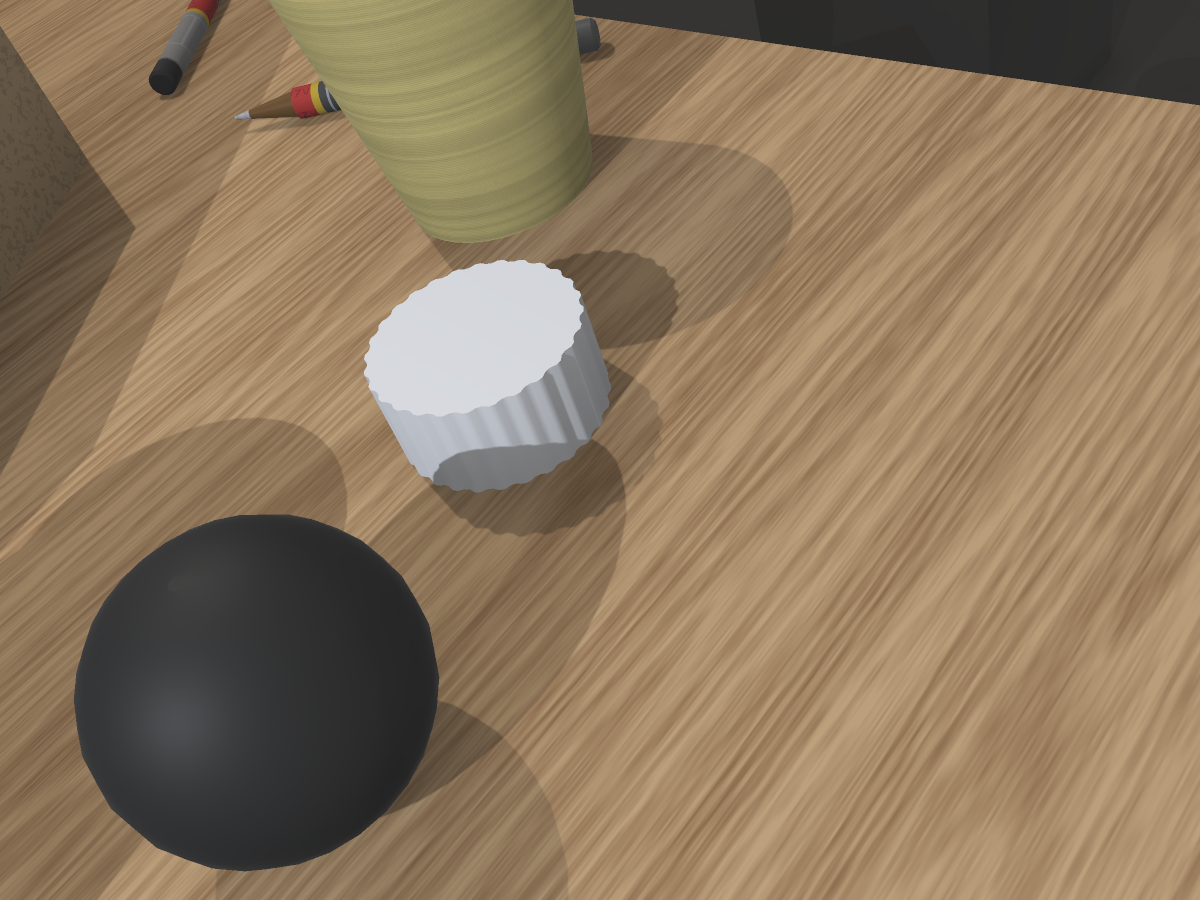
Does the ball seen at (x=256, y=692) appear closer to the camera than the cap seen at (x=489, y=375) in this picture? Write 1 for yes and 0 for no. 1
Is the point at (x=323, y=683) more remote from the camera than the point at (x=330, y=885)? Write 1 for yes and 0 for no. 0
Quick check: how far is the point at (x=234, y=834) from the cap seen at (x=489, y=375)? approximately 10.5cm
